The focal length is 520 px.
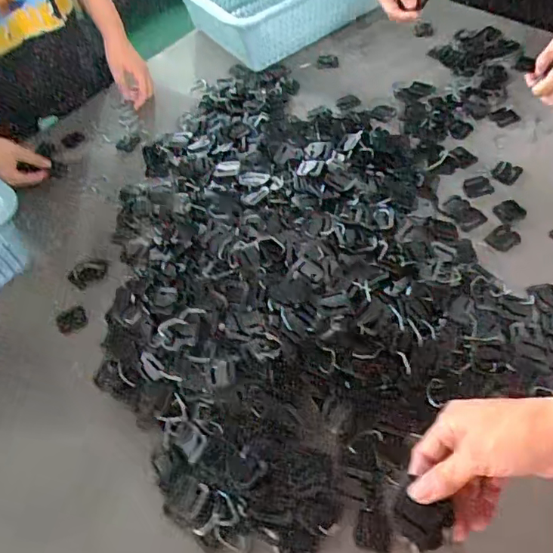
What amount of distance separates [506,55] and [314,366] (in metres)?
0.70

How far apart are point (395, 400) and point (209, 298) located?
251 mm

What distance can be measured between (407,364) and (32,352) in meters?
0.49

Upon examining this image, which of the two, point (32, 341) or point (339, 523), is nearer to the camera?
point (339, 523)

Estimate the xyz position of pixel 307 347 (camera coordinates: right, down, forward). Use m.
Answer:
(0.037, 0.084, 0.606)

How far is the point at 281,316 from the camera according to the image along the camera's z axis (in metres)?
0.62

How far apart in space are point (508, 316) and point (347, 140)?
35.1cm

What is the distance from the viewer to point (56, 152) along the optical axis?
87.6 cm

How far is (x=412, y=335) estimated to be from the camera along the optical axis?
0.60m

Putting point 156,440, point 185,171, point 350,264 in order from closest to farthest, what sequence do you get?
point 156,440 < point 350,264 < point 185,171

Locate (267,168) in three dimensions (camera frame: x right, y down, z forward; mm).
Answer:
(-14, -156, 747)

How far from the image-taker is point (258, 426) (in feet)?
1.90

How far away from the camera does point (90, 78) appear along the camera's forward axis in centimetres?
90.4

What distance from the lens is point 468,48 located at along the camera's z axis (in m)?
0.95

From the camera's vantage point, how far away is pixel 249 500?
1.771 ft

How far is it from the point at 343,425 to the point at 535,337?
25.0 centimetres

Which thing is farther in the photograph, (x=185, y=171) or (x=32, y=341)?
(x=185, y=171)

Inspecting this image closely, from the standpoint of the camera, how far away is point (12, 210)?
0.73m

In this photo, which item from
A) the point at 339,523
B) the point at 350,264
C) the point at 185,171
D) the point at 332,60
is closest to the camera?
the point at 339,523

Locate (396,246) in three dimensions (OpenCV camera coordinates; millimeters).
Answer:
(152, -38, 656)

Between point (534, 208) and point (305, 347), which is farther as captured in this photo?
point (534, 208)

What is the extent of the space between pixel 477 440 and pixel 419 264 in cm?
35.1

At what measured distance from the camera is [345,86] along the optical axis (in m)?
0.91
